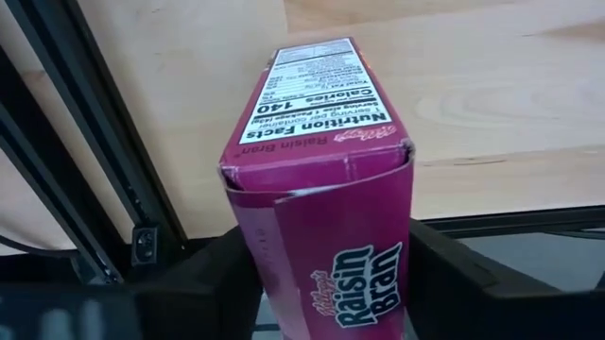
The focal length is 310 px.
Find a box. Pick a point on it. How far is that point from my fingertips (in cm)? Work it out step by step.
Where the fingertips would meet: at (332, 225), depth ≈ 11.0 cm
Box: at (316, 168), depth ≈ 6.6 cm
Ahead = object depth - fingertip depth = 6.6 - 11.0 = -4.4 cm
Right of the fingertips ≈ -0.8 cm
Down from the fingertips ≈ -2.0 cm
Distance = √(ahead² + right² + down²) = √((-4.4)² + (-0.8)² + (-2.0)²) = 4.9 cm
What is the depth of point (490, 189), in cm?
23.0
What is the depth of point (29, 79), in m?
0.181
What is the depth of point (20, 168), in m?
0.201
